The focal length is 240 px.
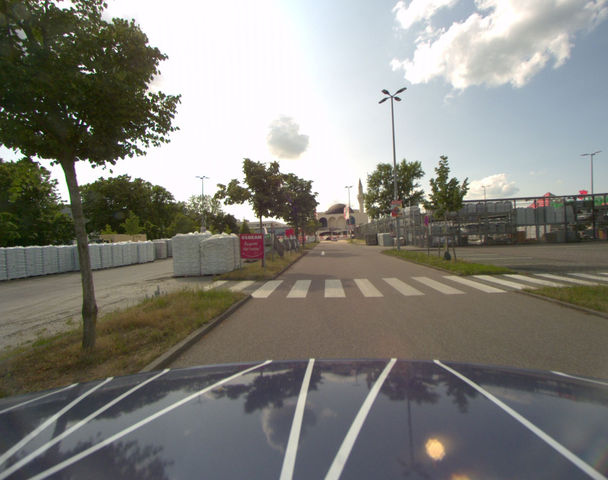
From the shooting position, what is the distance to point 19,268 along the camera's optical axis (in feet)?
46.2

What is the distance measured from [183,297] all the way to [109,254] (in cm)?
1671

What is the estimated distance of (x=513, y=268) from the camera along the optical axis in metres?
10.1

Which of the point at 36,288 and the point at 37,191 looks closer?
the point at 36,288

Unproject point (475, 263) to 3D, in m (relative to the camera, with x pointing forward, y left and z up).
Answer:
(11.75, -8.58, -1.19)

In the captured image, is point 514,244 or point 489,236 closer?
point 514,244

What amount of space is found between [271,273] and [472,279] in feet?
24.8

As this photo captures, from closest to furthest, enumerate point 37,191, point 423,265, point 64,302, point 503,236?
point 64,302, point 423,265, point 503,236, point 37,191

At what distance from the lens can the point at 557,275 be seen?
26.6 ft

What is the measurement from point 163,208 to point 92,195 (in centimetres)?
1646

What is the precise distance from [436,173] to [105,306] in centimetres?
1341

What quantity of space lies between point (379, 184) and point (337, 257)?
59478 millimetres

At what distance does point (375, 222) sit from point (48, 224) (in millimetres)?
66081

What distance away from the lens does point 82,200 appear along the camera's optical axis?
67889mm

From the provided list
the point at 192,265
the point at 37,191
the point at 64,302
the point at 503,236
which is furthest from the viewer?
the point at 37,191

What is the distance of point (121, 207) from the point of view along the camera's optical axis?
66.4 m

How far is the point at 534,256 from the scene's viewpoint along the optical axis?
13.9 meters

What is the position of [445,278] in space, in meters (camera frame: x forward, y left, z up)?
(8.49, -5.10, -1.39)

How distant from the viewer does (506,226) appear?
23638 mm

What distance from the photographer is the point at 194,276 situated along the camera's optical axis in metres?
10.4

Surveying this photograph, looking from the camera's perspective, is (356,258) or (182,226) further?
(182,226)

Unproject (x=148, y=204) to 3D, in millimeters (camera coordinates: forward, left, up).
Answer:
(71010, 44300, 10056)

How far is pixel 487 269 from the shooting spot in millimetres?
8939
